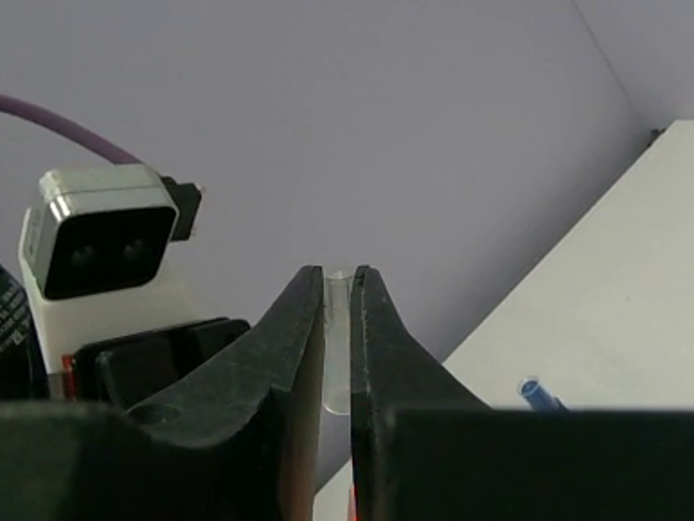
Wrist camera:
[request] How much further from the camera does the surface at <31, 277> appear to be than the surface at <389, 370>? Measure in cm.
[reply] 15.3
[request] Find the depth of the surface at <164, 304>. Measure in cm.
[reply] 26.7
[request] how far away is the surface at <31, 277> from the surface at <249, 0>
Measure in cm.
[reply] 53.7
[request] Estimate the camera's range to the surface at <631, 203>. Measure in cm.
[reply] 79.7
[request] depth from camera for the surface at <249, 0>
Measure in cm.
[reply] 70.7
[request] The surface at <191, 78> vs the surface at <265, 365>: is the first one farther from the camera? Yes or no?
[reply] yes
[request] Distance between the surface at <631, 203> and the surface at <265, 365> please
Measure in cm.
[reply] 78.5
